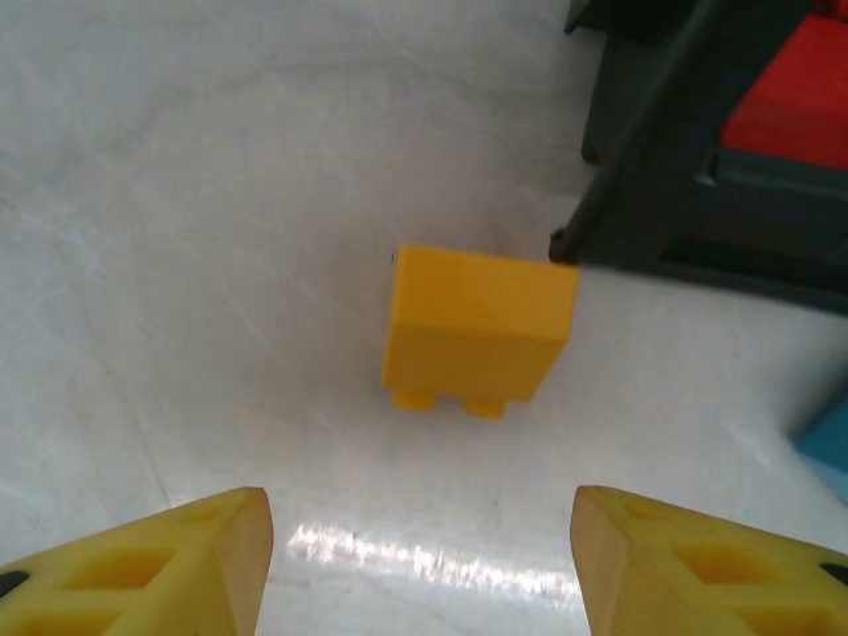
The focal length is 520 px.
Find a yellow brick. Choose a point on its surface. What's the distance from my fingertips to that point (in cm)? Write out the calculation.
Where the fingertips would meet: at (420, 516), depth ≈ 9.3 cm
Yellow brick: at (478, 327), depth ≈ 8.9 cm
Forward = object depth − fingertip depth = 8.9 − 9.3 = -0.4 cm
Right of the fingertips ≈ 1.0 cm
Down from the fingertips ≈ -3.4 cm
Straight-line distance = √(forward² + right² + down²) = √((-0.4)² + 1.0² + (-3.4)²) = 3.6 cm
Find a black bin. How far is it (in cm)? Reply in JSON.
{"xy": [663, 159], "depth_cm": 7.1}
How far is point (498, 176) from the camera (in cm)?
11.8
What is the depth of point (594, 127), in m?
0.111
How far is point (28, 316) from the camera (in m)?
0.114
